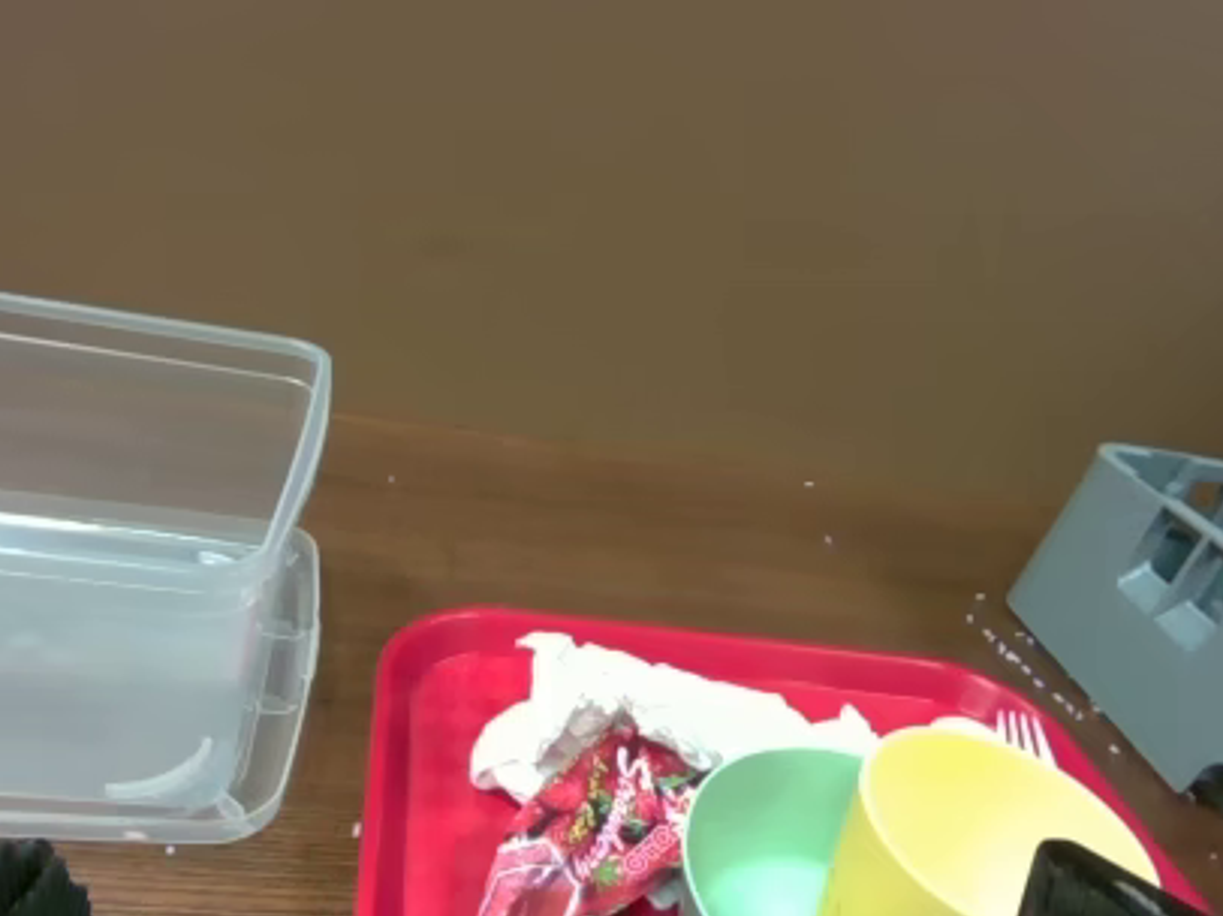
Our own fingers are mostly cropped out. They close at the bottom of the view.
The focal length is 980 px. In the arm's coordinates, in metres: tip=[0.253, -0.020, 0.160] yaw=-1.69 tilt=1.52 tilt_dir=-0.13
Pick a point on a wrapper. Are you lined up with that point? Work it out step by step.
Wrapper: at (564, 875)
Going straight down, the gripper lands: below the picture
Error right in the picture ≈ 0.038 m
Error up in the picture ≈ 0.149 m
Picture right, in the arm's axes = (cos(yaw), sin(yaw)) = (cos(-1.69), sin(-1.69)) = (-0.119, -0.993)
Picture up, in the arm's axes = (-sin(yaw), cos(yaw)) = (0.993, -0.119)
Move = error right × picture right + error up × picture up = 0.038 × (-0.119, -0.993) + 0.149 × (0.993, -0.119) = (0.143, -0.055) m
Goal = tip + move = (0.253, -0.020) + (0.143, -0.055) = (0.396, -0.075) m
Length of the move = √(0.143² + (-0.055)²) = 0.153 m
Lined up (within 0.02 m)? 0.153 ≥ 0.02, so no
